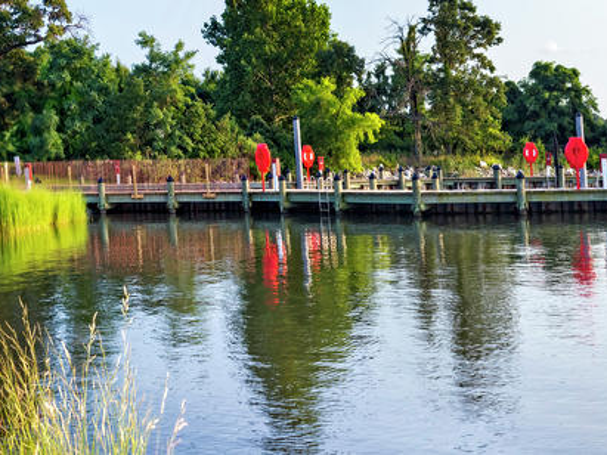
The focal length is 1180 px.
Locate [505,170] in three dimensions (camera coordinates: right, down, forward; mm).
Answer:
(10499, -2963, 62559)

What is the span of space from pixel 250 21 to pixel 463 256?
44057 millimetres

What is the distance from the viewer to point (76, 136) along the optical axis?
63.3 meters

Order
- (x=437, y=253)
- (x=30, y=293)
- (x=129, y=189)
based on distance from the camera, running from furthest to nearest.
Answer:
1. (x=129, y=189)
2. (x=437, y=253)
3. (x=30, y=293)

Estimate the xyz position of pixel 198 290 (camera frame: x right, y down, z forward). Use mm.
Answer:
(-1911, 1146, 21447)

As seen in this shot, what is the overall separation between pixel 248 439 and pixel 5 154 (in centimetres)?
5672

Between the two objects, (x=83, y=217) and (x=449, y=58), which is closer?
(x=83, y=217)

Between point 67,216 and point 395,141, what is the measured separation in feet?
107

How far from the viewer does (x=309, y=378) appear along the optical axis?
1311 cm

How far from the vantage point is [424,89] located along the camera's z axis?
67931 millimetres

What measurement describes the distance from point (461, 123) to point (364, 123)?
945 cm

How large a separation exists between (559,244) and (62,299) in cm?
1321

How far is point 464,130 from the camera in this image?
68.3 m

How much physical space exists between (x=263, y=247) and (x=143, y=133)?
30.7 metres

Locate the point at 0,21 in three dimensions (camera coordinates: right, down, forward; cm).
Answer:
(-1640, -1119, 6292)

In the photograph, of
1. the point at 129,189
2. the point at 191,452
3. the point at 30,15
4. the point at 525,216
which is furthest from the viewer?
the point at 30,15

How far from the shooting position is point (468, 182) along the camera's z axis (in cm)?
5425

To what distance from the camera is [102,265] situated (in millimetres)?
26556

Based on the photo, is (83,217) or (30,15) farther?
(30,15)

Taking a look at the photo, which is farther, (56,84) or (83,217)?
(56,84)

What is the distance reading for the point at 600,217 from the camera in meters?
36.8

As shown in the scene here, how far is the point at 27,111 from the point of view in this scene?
64.0 meters

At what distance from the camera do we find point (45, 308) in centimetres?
1912
